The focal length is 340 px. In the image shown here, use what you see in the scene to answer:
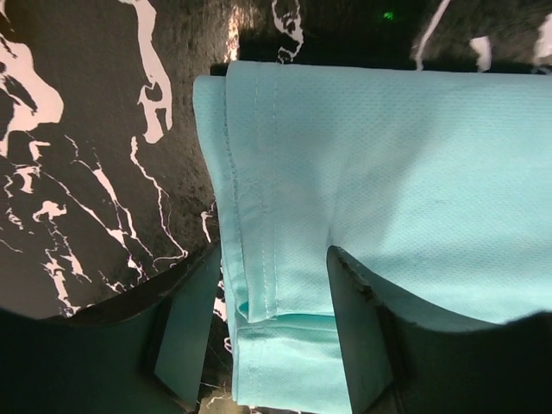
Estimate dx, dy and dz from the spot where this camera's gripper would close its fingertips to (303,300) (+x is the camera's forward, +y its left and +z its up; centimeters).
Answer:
(1.1, -1.4, -2.4)

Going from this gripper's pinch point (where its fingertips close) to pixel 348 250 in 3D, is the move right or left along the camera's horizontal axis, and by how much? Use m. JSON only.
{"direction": "right", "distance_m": 0.032}

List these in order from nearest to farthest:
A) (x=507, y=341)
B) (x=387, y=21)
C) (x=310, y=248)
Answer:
(x=507, y=341) → (x=387, y=21) → (x=310, y=248)

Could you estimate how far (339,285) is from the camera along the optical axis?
12.7 centimetres

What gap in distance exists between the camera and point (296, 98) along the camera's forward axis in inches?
4.34

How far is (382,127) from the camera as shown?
11.2 cm

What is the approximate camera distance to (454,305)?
6.23 inches

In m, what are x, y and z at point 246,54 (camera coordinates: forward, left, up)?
(0.113, 0.011, 0.053)

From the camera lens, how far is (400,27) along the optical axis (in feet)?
0.337

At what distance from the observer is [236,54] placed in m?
0.114

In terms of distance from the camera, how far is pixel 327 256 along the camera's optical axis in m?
0.146

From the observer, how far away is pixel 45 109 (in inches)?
5.33

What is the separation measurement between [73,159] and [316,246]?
0.114 metres

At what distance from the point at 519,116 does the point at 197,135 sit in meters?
0.107

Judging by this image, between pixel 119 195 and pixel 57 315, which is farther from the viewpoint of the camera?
pixel 57 315

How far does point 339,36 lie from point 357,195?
56 millimetres

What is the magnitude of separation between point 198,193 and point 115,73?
5.6cm

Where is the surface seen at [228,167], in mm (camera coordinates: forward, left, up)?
(124, 18, 16)

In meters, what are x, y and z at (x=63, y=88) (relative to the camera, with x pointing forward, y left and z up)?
(0.129, 0.083, 0.047)

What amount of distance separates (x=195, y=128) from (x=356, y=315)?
0.295 feet

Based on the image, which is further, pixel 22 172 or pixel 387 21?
pixel 22 172

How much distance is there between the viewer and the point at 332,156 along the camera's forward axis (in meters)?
0.120

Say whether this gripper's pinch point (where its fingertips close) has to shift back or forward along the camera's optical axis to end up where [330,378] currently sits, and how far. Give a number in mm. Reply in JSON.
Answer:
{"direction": "forward", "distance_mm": 49}

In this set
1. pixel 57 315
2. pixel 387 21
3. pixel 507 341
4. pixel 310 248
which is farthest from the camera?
pixel 57 315

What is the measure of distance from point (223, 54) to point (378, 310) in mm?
94

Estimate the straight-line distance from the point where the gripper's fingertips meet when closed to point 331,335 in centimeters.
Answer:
5.9

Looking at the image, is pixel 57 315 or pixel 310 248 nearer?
pixel 310 248
